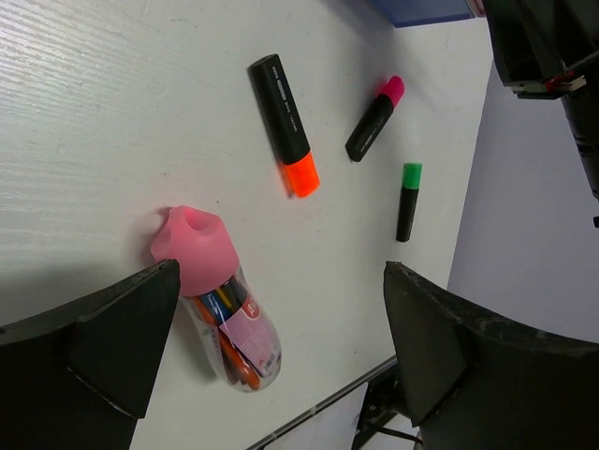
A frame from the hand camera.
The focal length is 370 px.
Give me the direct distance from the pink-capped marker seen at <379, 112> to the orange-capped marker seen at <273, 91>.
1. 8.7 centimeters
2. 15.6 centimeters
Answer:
2
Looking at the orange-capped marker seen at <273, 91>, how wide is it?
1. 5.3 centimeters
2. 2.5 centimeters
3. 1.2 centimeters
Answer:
2
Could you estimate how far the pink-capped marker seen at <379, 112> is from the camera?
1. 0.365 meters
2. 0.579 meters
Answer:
1
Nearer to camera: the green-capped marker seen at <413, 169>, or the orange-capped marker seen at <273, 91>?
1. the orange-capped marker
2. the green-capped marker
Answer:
1
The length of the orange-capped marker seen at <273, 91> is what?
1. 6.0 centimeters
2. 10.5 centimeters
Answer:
2
